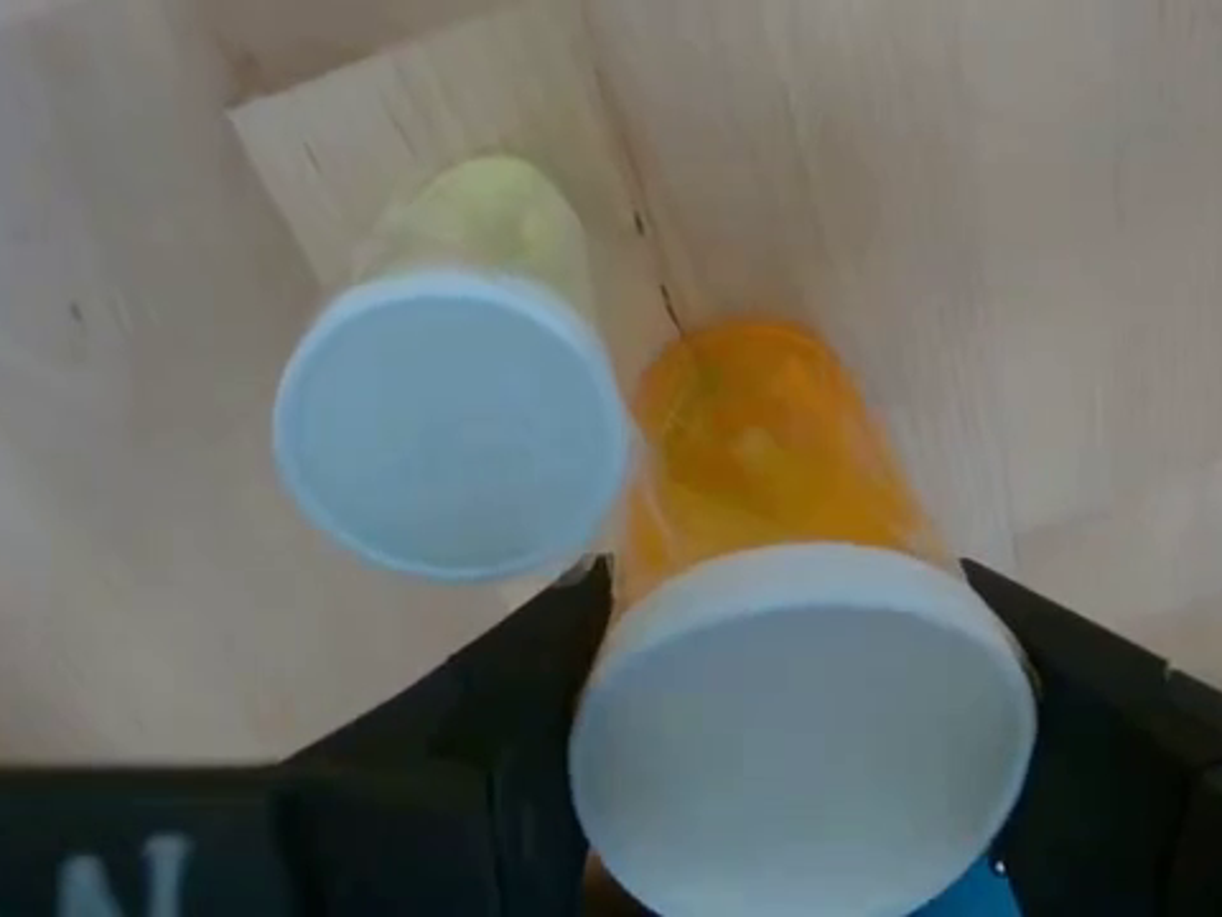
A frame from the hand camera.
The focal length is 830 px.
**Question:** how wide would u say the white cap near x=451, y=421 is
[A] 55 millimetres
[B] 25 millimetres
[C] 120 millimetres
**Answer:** [B] 25 millimetres

